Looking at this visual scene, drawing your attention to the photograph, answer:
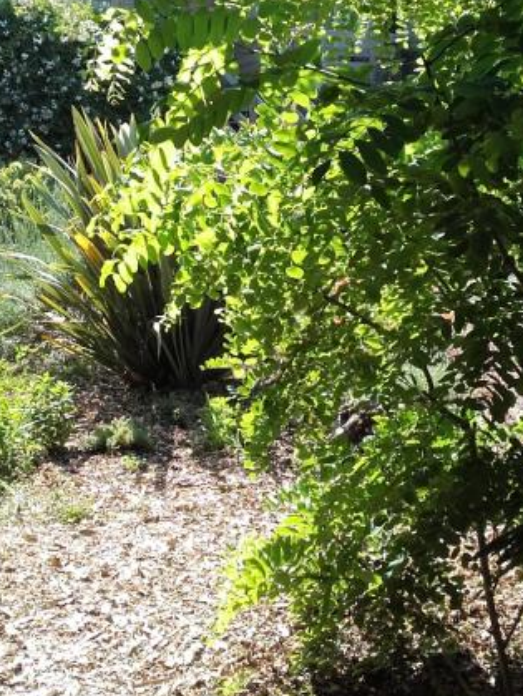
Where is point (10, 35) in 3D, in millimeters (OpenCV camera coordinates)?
(-3067, -3812, 13172)

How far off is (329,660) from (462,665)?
0.44 metres

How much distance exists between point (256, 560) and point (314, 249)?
0.91 meters

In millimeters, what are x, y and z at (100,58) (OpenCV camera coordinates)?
(-414, -741, 2767)

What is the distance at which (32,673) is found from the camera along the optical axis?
3853 mm

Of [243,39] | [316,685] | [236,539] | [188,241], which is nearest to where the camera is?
[243,39]

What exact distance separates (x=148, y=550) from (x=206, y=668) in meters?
1.08

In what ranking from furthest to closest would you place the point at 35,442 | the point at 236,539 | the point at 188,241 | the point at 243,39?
1. the point at 35,442
2. the point at 236,539
3. the point at 188,241
4. the point at 243,39

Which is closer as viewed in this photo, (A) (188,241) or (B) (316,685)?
(A) (188,241)

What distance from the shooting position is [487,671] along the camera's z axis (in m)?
3.46

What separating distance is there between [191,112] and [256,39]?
0.23 metres

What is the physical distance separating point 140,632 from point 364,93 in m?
2.55

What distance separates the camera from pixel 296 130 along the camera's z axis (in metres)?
2.47

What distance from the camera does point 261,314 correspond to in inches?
111

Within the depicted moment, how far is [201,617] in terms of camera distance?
13.6ft

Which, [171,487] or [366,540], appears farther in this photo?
[171,487]

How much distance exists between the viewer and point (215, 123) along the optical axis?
2.09 metres

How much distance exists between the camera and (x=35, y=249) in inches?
337

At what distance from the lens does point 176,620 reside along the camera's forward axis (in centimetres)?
416

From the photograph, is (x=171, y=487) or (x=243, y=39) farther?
(x=171, y=487)

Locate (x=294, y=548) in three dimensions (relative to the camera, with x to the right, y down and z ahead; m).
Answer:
(0.09, 0.54, 3.00)

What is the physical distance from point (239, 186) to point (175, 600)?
2084mm

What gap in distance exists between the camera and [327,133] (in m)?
2.18
